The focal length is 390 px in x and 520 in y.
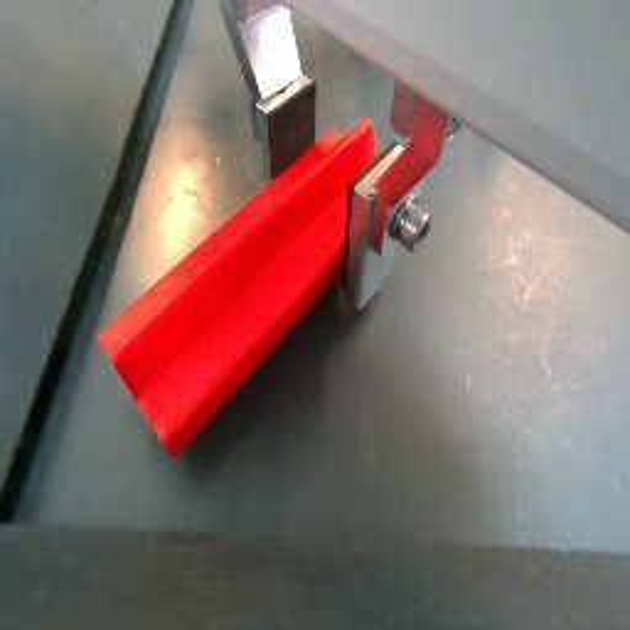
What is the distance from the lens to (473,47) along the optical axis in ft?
0.208

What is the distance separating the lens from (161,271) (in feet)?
0.508

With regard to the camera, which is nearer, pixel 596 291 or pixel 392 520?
pixel 392 520

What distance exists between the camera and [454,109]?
7.0 centimetres

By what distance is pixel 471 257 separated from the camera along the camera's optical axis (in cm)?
15.9

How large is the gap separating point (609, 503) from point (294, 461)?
0.097 meters

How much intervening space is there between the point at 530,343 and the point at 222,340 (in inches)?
4.36

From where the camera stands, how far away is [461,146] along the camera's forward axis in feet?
0.626

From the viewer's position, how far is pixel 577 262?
158 millimetres

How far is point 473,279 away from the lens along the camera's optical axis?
154 millimetres

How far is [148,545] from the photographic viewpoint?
0.101 meters

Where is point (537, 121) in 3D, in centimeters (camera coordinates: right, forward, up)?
(3.6, 6.0, 2.3)

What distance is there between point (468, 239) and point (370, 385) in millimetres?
70

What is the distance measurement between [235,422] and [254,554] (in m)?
0.035

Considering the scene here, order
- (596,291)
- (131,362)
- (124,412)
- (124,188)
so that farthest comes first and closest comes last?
(124,188) → (596,291) → (124,412) → (131,362)

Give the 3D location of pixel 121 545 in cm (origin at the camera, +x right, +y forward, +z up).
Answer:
(-4.9, 10.1, -4.6)

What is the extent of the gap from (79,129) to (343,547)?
15.9 cm

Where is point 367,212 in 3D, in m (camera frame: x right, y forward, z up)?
(0.018, 0.116, 0.023)

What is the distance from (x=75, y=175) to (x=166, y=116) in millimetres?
65

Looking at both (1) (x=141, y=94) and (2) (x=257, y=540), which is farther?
(1) (x=141, y=94)

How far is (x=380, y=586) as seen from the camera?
0.297ft

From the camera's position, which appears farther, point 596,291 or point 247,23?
point 596,291

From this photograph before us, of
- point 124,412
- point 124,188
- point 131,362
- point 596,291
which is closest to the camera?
point 131,362
